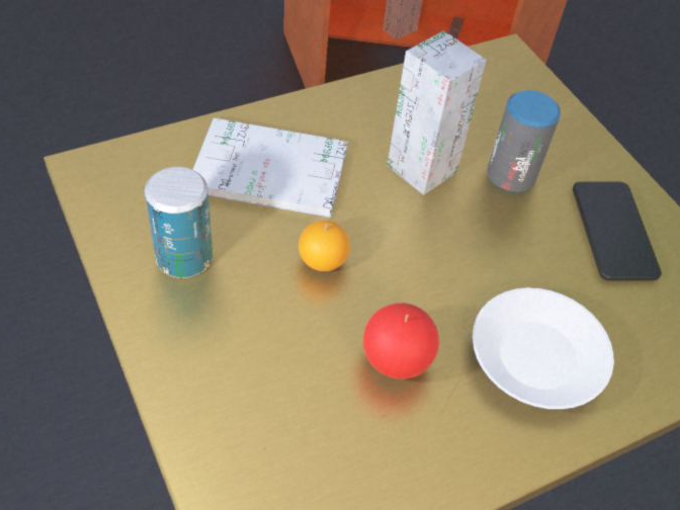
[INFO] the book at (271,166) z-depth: 1064 millimetres
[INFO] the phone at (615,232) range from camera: 1046 millimetres
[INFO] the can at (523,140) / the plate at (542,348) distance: 257 millimetres
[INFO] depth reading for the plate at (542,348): 934 millimetres
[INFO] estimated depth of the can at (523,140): 1013 millimetres
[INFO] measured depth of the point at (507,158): 1045 millimetres
